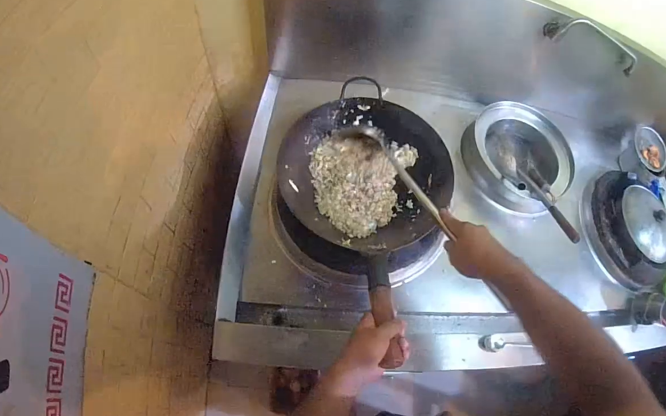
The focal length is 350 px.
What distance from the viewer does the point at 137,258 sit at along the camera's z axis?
28.05 inches

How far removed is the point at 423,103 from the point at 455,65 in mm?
194

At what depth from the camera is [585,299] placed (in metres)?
0.689

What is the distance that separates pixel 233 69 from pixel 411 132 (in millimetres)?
636

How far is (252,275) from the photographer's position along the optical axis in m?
0.688

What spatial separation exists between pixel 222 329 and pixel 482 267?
0.477m

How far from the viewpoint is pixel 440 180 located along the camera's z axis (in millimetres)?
694

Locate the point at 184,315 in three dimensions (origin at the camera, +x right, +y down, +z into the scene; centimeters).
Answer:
(-45.7, 30.8, 96.3)

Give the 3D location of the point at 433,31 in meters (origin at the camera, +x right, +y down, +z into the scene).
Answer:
(0.291, -0.563, 0.973)

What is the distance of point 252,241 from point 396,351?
0.388m

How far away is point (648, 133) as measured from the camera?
0.776 m

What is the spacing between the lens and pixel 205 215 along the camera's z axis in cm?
114.7

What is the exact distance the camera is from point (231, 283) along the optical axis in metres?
0.660

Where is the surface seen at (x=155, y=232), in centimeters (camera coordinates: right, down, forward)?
(-44.4, 4.9, 79.4)

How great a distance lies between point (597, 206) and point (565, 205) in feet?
0.315

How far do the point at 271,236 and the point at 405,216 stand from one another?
0.287 metres

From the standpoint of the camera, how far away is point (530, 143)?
2.860 feet

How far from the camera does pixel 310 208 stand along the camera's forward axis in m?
0.689
